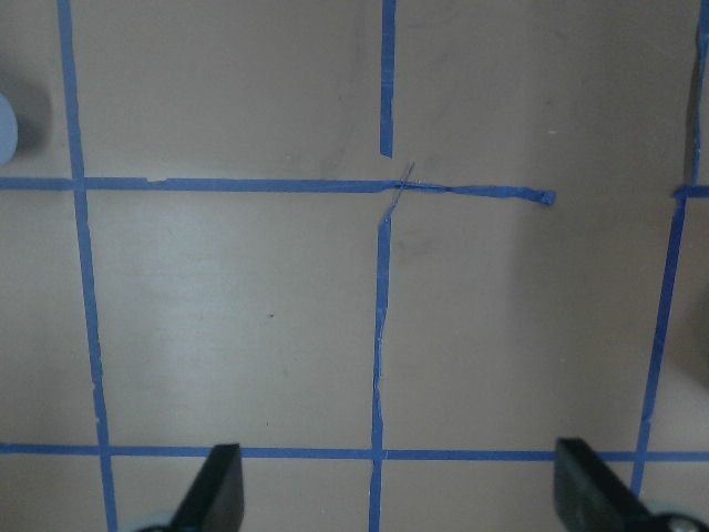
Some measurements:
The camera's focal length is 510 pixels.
<question>I need to know: is the spot at pixel column 399, row 193 over 20 centimeters from the camera?</question>
<answer>Yes.</answer>
<question>Could you work out the distance between the spot at pixel column 627, row 239 and the spot at pixel column 564, row 267?</question>
<answer>5.5 centimeters.</answer>
<question>Guess how far the spot at pixel column 564, row 267 is from the lens.</question>
<answer>42.3 centimeters.</answer>
<question>Give me the depth of the spot at pixel column 19, row 23.</question>
<answer>37.7 centimeters.</answer>
<question>Camera distance of the spot at pixel column 627, row 239?</question>
<answer>41.8 centimeters.</answer>
